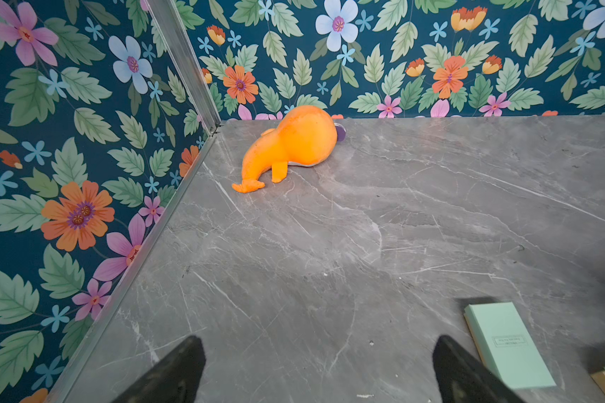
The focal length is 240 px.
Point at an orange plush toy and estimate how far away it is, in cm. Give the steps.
Location: (302, 142)
Edge pixels: (236, 191), (330, 117)
Size in pixels = sqrt((330 - 236)**2 + (191 - 117)**2) = 120 px
Real size ~ 22.0 cm
Distance = focal length * real size / size in pixels = 240 * 22.0 / 120 = 44.0 cm
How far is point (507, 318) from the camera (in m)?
0.27
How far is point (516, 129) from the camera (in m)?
0.52
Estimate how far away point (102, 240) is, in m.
0.40
